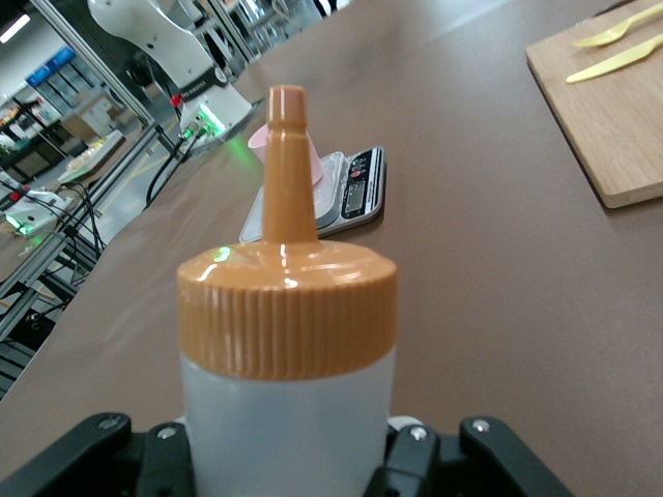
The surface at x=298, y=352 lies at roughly 0.076 metres from the camera.
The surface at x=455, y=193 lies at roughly 0.437 metres from the camera.
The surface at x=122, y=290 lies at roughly 0.705 metres from the camera.
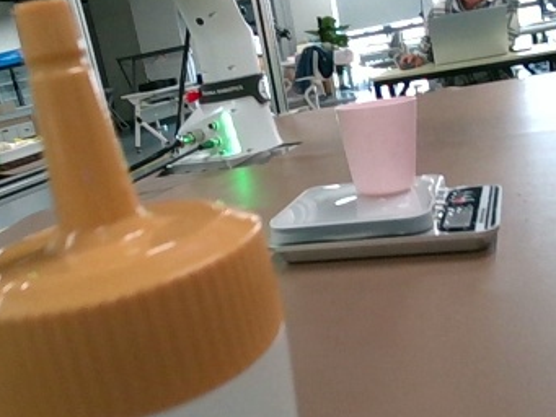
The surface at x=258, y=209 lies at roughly 0.788 metres from the camera.
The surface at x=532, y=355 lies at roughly 0.341 metres from the camera.
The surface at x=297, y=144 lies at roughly 1.270 metres from the camera.
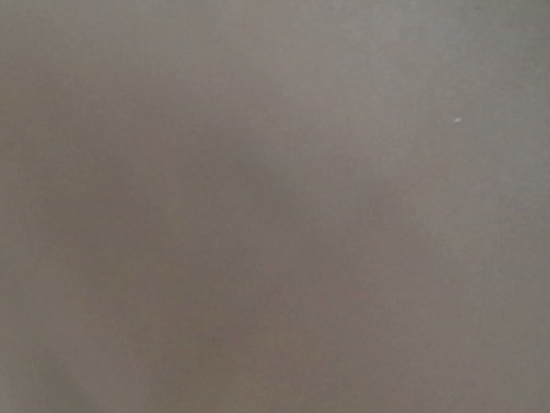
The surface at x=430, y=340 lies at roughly 0.409 metres from the camera.
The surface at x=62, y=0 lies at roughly 0.602 metres from the camera.
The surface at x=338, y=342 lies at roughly 0.433 metres from the camera.
